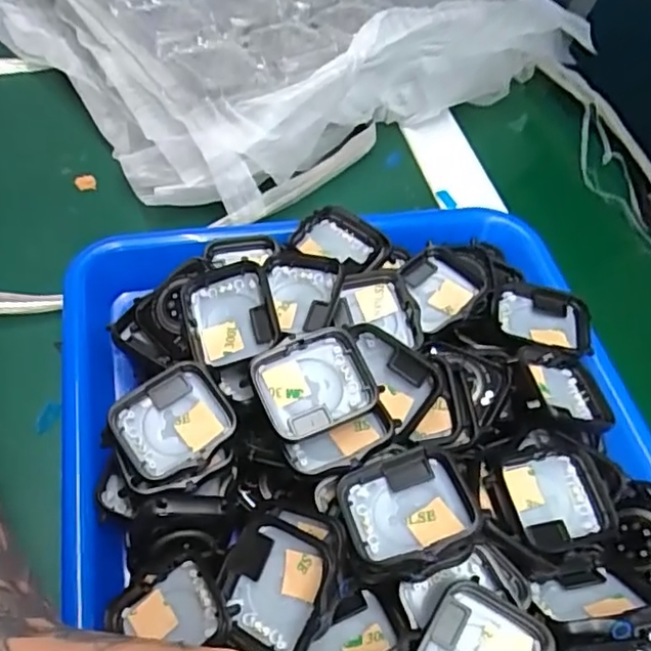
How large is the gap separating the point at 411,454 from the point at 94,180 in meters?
0.26

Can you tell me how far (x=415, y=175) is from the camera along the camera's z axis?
1.413ft

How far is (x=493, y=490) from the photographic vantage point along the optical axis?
0.25m

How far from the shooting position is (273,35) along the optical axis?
38.6 cm

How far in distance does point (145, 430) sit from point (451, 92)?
321 millimetres

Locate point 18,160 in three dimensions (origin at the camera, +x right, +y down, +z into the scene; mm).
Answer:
(-203, -107, 395)

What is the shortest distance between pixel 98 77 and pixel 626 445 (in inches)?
14.08

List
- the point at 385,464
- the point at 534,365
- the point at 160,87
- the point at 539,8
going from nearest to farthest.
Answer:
the point at 385,464 → the point at 534,365 → the point at 160,87 → the point at 539,8

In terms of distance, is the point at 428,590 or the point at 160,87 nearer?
the point at 428,590

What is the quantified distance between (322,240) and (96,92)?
0.19 metres

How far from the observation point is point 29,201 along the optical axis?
14.61 inches

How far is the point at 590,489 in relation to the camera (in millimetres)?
258

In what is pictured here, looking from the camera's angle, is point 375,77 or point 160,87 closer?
point 160,87

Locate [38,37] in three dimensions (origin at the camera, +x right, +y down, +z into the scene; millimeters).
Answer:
(-203, -199, 429)

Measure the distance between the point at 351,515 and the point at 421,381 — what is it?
0.202 ft

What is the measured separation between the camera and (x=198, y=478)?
225 mm

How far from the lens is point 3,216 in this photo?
366mm

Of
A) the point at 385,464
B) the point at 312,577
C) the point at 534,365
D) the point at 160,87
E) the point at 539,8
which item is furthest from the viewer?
the point at 539,8

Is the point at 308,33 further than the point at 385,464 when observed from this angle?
Yes

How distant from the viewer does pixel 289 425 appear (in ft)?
0.77

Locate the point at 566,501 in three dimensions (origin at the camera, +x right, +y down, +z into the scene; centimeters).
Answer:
(9.2, 7.0, 25.5)

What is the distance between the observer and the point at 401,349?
9.96 inches

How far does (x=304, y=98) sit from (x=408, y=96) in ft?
0.34
